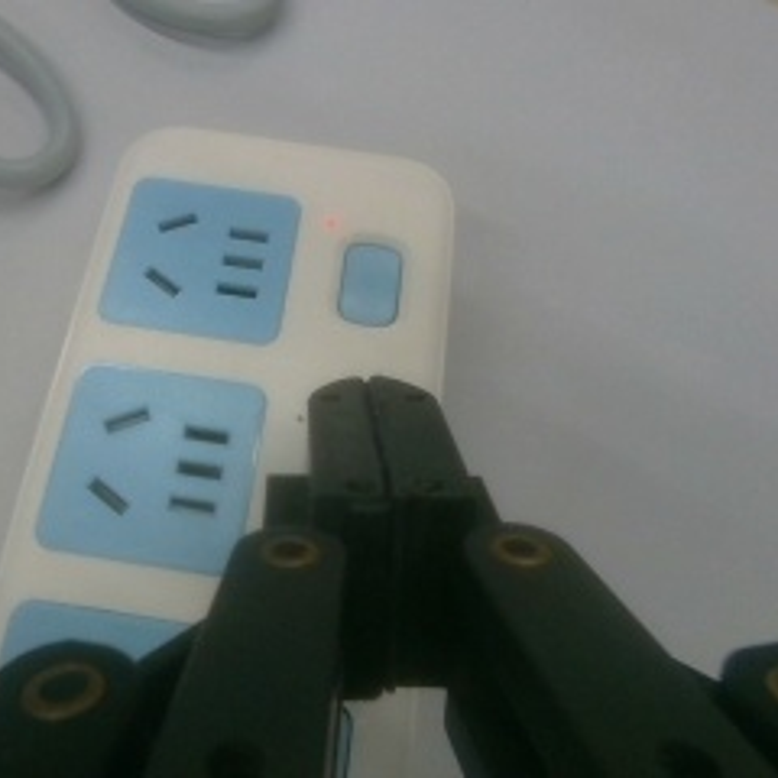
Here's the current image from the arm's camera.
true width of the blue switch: 11 mm
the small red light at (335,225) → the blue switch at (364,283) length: 14 mm
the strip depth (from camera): 126 mm
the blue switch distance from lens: 137 mm
